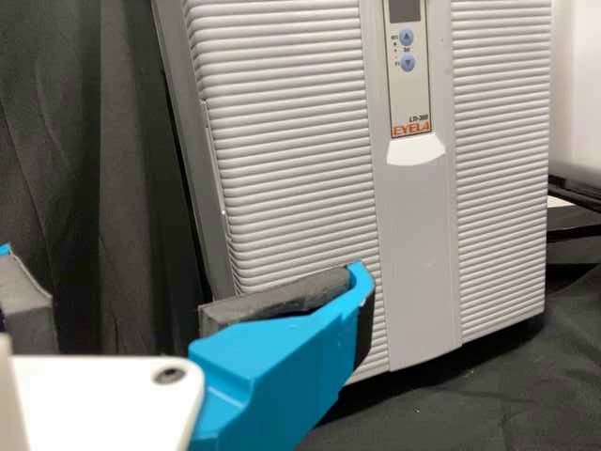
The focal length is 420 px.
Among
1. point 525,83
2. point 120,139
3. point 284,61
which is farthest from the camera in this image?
point 120,139

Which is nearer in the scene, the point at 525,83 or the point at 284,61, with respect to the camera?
the point at 284,61

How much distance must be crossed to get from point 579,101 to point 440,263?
20.5 cm

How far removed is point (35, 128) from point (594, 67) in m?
0.542

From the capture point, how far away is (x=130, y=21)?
41.5 centimetres

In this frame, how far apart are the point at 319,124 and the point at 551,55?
0.254m

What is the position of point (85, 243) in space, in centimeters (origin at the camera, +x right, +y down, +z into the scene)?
(-23.3, 2.4, 46.9)

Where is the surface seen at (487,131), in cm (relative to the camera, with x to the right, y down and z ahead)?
(16.5, -7.9, 36.8)

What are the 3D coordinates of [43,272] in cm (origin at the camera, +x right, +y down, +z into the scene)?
(-28.4, 5.7, 47.6)

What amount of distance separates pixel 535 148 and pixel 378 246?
0.571 ft

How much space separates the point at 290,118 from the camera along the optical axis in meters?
0.316

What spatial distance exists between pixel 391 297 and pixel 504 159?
16.0 centimetres

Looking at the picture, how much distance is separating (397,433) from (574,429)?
0.135 metres

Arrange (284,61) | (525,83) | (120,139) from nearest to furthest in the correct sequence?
(284,61) < (525,83) < (120,139)

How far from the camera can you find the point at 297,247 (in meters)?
0.338

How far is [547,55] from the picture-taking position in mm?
371

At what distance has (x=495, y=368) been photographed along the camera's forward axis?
0.399 meters

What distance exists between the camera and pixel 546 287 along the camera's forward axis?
49.0cm

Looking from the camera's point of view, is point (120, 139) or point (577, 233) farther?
point (577, 233)

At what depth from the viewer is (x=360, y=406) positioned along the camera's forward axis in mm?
383

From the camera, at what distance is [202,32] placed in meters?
0.287

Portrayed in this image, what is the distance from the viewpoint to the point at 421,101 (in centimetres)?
34.5

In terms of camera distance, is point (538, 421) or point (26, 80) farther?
point (26, 80)
